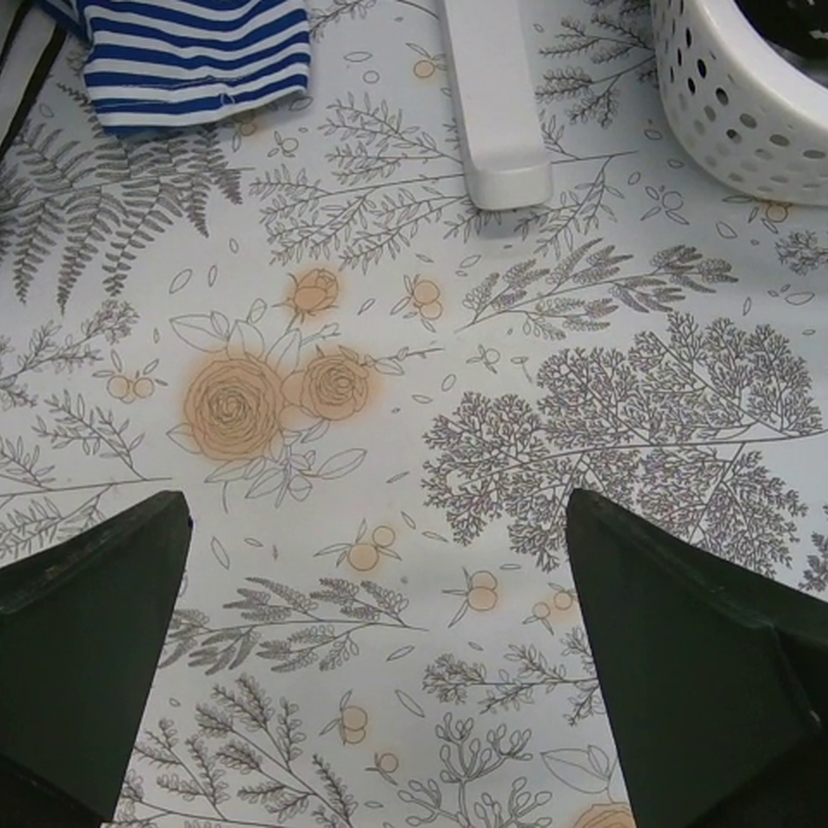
Input: Would the perforated white basket located at <778, 137> be on the left or right hand side of a person facing the camera head-on?
A: left
B: right
Output: A
Input: The perforated white basket located at <778, 137> sits toward which compass direction, east or west, if this photo was taken with the camera level and looking south?
A: west
B: east
Output: A
Input: If air were blown at the broad-striped garment located at <171, 61> from the outside inward toward the photo's middle, which way would the broad-striped garment located at <171, 61> be pushed, right or left?
A: left
B: right
Output: B
